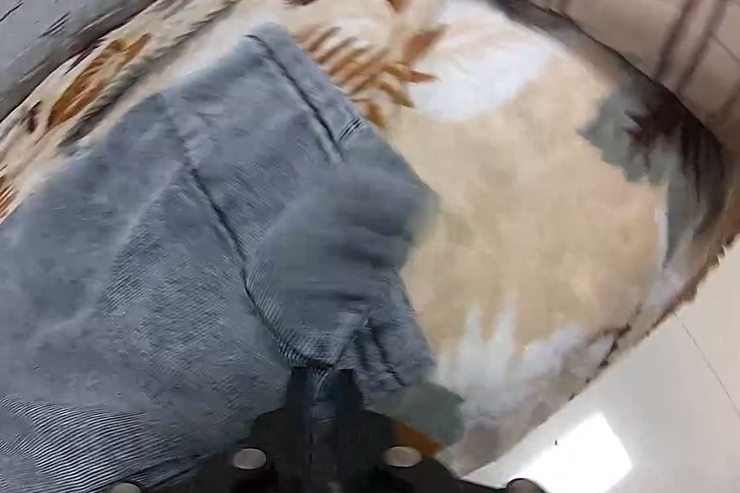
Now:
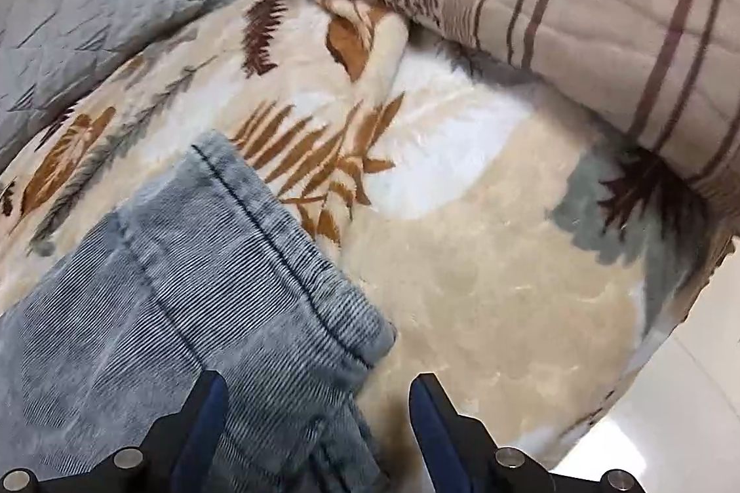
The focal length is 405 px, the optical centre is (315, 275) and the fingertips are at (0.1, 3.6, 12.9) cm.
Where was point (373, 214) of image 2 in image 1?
[417, 115]
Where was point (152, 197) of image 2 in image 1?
[199, 76]
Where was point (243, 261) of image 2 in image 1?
[288, 133]
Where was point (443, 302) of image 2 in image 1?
[484, 194]
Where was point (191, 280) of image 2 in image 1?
[231, 151]
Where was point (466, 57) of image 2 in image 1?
[505, 3]
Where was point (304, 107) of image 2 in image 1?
[349, 29]
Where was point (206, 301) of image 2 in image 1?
[243, 172]
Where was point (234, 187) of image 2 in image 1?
[287, 66]
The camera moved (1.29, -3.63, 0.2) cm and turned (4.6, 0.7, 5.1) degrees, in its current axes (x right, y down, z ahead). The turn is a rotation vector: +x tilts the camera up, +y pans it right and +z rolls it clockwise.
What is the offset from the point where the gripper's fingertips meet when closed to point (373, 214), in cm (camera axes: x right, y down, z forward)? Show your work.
Match in image 1: (417, 115)
Lens distortion: too large to triangulate
Depth ≈ 17.4 cm
Right of the camera = (x - centre x) · depth / focal length = (373 - 315) · 17.4 / 405 = 2.5 cm
Down from the camera = (y - centre y) · depth / focal length = (214 - 275) · 17.4 / 405 = -2.6 cm
From the fingertips = (right, down, depth) - fingertips = (2.5, -2.6, 17.4) - (0.1, 3.6, 12.9) = (2.4, -6.2, 4.5) cm
Between the fingers? no
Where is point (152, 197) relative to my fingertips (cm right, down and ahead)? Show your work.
Match in image 1: (199, 76)
Lens distortion: too large to triangulate
Depth ≈ 16.4 cm
Right of the camera ≈ -7.1 cm
Down from the camera ≈ -3.4 cm
From the fingertips = (right, down, depth) - fingertips = (-7.1, -3.4, 16.4) - (0.1, 3.6, 12.9) = (-7.2, -7.0, 3.5) cm
Between the fingers? no
